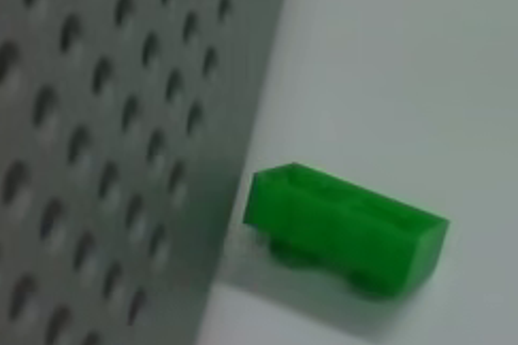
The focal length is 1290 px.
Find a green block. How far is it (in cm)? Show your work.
Location: (322, 222)
Endpoints: (249, 198), (433, 268)
Size in pixels = sqrt((433 - 249)**2 + (268 - 198)**2) = 197 px
Physical size ~ 3.3 cm
Distance = focal length * physical size / size in pixels = 1290 * 3.3 / 197 = 21.6 cm
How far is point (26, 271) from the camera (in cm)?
15.6
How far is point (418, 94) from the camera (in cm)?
24.3
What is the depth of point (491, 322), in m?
0.221
